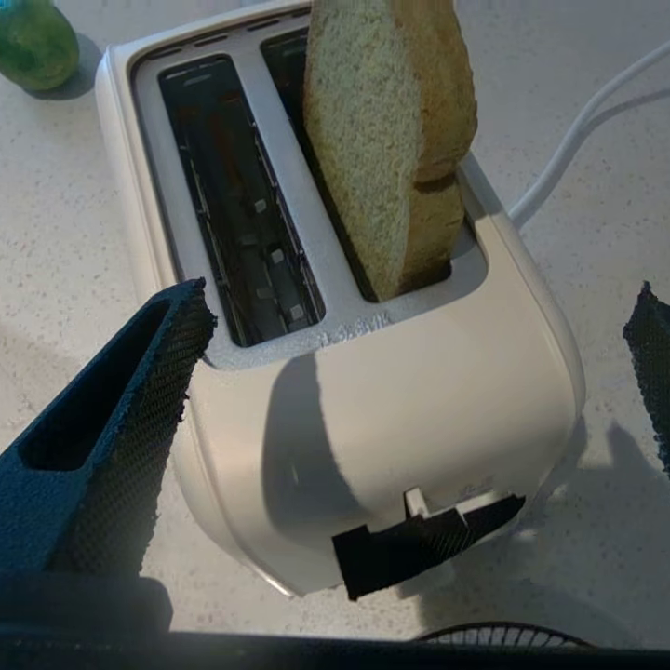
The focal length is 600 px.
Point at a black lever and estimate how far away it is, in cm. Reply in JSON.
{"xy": [429, 544], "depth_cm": 16.6}
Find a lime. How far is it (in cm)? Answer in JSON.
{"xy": [26, 42], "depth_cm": 40.9}
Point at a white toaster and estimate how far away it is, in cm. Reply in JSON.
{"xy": [415, 401], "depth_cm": 16.6}
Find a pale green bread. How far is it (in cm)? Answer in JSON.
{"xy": [387, 140], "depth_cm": 16.5}
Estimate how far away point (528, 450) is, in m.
0.178
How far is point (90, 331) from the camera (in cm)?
36.4
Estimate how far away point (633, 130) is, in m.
0.418
